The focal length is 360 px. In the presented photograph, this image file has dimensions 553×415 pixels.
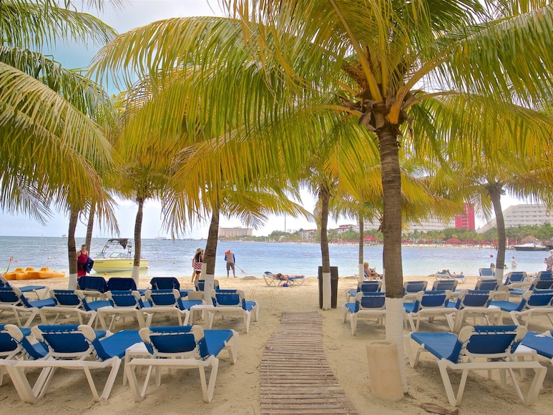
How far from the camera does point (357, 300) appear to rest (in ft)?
21.5

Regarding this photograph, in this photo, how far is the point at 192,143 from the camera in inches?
262

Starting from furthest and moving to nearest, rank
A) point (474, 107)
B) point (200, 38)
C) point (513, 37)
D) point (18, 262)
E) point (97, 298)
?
point (18, 262) > point (97, 298) > point (474, 107) > point (200, 38) > point (513, 37)

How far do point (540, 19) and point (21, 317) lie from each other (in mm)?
9583

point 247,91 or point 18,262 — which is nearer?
point 247,91

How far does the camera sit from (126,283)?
814cm

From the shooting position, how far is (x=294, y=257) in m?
61.1

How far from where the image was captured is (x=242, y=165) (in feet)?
15.4

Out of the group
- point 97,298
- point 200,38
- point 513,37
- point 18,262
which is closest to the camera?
point 513,37

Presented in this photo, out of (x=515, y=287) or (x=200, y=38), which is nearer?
(x=200, y=38)

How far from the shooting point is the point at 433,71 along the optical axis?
3.90m

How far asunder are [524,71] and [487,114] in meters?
1.40

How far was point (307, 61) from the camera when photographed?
328 centimetres

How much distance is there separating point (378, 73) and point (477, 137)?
1.87m

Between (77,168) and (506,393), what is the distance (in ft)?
19.6

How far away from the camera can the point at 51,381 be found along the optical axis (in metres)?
4.13

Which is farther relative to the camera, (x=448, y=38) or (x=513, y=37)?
(x=448, y=38)

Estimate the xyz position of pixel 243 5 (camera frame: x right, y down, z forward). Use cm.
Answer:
(-22, -134, 242)

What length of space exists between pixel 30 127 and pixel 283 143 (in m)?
3.31

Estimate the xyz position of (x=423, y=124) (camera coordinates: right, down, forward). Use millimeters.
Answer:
(2146, -1213, 5237)

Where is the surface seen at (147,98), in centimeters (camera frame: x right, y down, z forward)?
(-162, -137, 458)

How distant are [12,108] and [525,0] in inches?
214

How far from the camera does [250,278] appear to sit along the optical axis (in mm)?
19691
